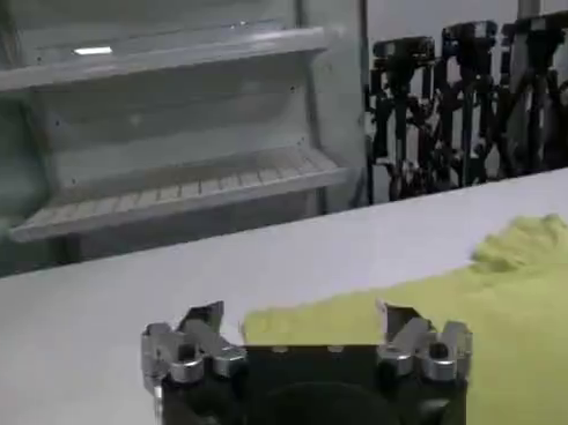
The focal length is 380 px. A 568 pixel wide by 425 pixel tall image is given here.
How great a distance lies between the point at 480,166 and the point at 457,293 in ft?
3.783

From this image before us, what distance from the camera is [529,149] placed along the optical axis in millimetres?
1373

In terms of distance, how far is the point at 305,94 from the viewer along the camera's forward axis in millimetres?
1348

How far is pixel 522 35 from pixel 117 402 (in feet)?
5.254

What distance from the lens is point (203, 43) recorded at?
1.252 metres

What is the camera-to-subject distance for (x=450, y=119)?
1.248 m

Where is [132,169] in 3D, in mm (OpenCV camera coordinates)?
(-521, -149, 1302)

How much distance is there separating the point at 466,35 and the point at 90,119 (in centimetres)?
122.6

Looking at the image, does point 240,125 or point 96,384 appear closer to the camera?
point 96,384

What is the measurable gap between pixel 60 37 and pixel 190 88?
409 millimetres

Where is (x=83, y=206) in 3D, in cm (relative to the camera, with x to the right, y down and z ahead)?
(-55.9, -1.8, 105.2)

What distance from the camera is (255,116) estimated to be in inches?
52.90

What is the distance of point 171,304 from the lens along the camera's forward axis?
0.434 m

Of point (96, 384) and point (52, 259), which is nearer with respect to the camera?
point (96, 384)

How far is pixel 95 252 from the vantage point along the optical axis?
132.3 centimetres

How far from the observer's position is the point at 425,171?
1.172m

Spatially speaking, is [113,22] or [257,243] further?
[113,22]

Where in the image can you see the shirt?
(519,300)
